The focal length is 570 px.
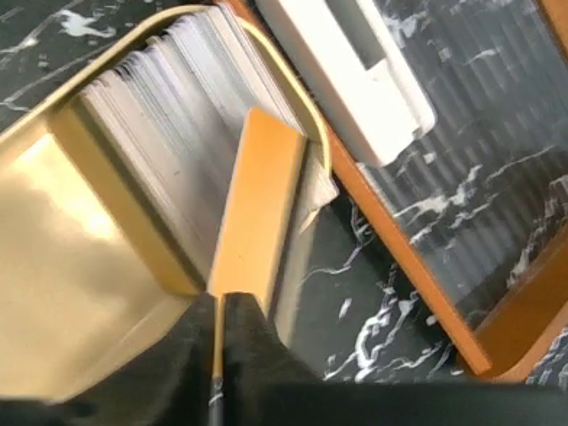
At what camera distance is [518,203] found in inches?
13.77

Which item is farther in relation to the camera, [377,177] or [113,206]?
[377,177]

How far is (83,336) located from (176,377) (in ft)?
0.55

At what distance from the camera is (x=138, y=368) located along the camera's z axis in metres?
0.09

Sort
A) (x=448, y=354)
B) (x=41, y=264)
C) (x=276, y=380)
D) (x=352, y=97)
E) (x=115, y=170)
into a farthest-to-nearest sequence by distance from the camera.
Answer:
(x=448, y=354), (x=352, y=97), (x=41, y=264), (x=115, y=170), (x=276, y=380)

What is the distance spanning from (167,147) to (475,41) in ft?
0.70

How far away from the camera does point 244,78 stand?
20.9cm

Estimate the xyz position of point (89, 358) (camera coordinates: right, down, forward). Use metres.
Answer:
(-0.084, 0.062, 0.237)

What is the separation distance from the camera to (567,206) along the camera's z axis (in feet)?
1.21

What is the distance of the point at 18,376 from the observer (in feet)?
0.73

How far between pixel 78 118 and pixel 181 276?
0.07 metres

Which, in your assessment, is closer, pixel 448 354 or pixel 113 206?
pixel 113 206

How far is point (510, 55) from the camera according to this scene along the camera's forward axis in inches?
13.47

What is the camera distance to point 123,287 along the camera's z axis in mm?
244

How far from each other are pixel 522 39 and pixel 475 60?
0.122 ft

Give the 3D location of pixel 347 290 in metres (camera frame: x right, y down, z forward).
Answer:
(0.033, 0.041, 0.299)

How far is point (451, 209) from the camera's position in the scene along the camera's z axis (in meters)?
0.33

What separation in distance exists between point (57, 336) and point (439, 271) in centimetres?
20.6

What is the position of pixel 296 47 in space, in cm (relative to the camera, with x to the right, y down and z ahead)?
(0.5, -7.4, 26.0)

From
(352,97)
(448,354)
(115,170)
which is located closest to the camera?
(115,170)

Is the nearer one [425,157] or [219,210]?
[219,210]

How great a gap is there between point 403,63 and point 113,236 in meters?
0.15

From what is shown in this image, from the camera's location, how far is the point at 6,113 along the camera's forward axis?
8.82 inches
